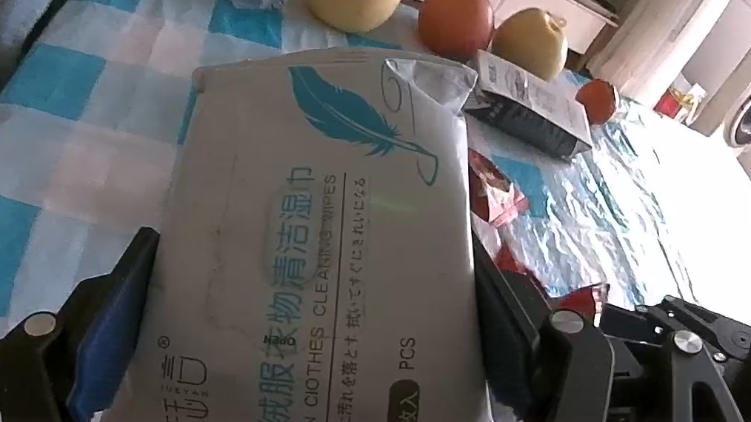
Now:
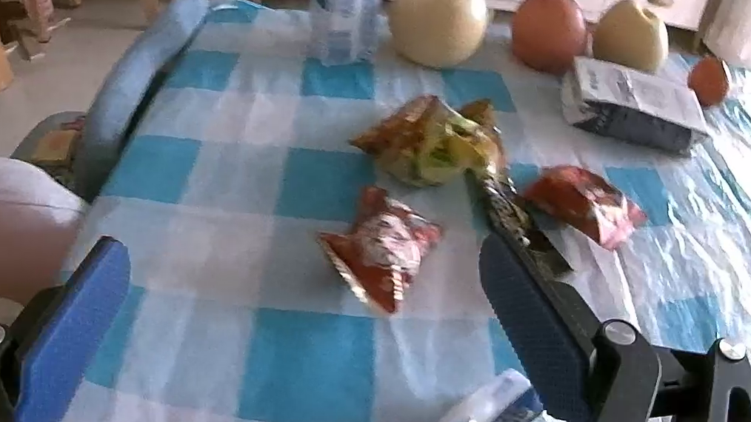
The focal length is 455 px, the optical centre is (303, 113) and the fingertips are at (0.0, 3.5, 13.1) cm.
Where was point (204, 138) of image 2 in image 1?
[109, 57]
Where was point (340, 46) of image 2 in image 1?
out of view
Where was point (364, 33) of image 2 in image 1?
out of view
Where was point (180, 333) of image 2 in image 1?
[74, 259]
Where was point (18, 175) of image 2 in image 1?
out of view
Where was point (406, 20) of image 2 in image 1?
out of view
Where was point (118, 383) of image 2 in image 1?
[9, 309]
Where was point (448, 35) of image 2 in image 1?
[363, 1]
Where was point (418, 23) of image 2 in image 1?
out of view
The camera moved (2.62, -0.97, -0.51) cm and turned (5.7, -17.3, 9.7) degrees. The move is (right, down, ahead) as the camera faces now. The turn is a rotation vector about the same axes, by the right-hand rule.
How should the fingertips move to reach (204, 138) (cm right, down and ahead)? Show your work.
Same point in image 1: (109, 57)
Lens distortion: too large to triangulate
Depth ≈ 29.2 cm
Right of the camera = (x − centre x) × depth ÷ focal length = (204 − 303) × 29.2 ÷ 455 = -6.4 cm
Down from the camera = (y − centre y) × depth ÷ focal length = (138 − 113) × 29.2 ÷ 455 = 1.6 cm
Offset = (right, down, depth) − fingertips = (-6.4, 1.6, 29.2) − (0.0, 3.5, 13.1) = (-6.4, -1.9, 16.1) cm
Between the fingers? no
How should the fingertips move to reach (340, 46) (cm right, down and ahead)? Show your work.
Same point in image 1: out of view, so can't triangulate
Depth ≈ 35.5 cm
Right of the camera = (x − centre x) × depth ÷ focal length = (340 − 303) × 35.5 ÷ 455 = 2.9 cm
Down from the camera = (y − centre y) × depth ÷ focal length = (46 − 113) × 35.5 ÷ 455 = -5.2 cm
Offset = (right, down, depth) − fingertips = (2.9, -5.2, 35.5) − (0.0, 3.5, 13.1) = (2.9, -8.7, 22.4) cm
Between the fingers? no
